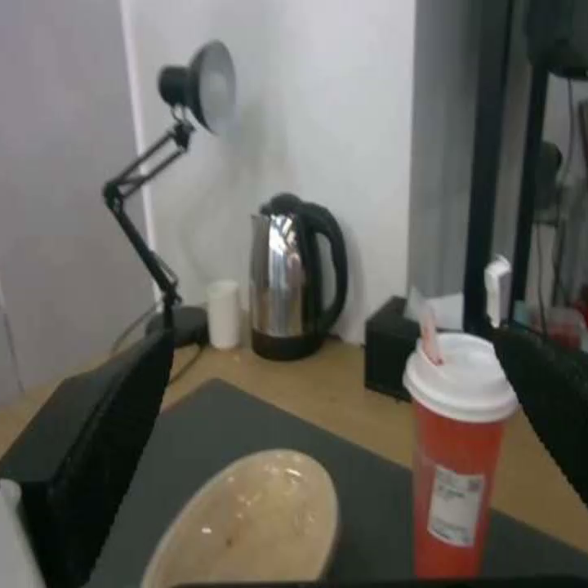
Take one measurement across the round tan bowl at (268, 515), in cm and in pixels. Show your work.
Actual size ~ 15.9 cm
Edge pixels: (174, 521), (338, 512)
Apparent size = sqrt((338 - 174)**2 + (521 - 512)**2) = 164 px
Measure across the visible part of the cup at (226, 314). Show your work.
Actual size ~ 6.4 cm
Edge pixels: (208, 315), (240, 314)
Apparent size = sqrt((240 - 208)**2 + (315 - 314)**2) = 32 px
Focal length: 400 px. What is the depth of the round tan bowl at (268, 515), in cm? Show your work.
Depth = focal length * actual size / apparent size = 400 * 15.9 / 164 = 38.8 cm
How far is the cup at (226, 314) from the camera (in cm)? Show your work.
Depth = focal length * actual size / apparent size = 400 * 6.4 / 32 = 80.0 cm
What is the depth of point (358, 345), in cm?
83.3
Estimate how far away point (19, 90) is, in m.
0.950
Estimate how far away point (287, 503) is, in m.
0.433
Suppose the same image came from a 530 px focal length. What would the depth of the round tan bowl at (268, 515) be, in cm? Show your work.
Depth = focal length * actual size / apparent size = 530 * 15.9 / 164 = 51.4 cm
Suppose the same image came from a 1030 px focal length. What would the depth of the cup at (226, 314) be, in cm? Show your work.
Depth = focal length * actual size / apparent size = 1030 * 6.4 / 32 = 206.0 cm
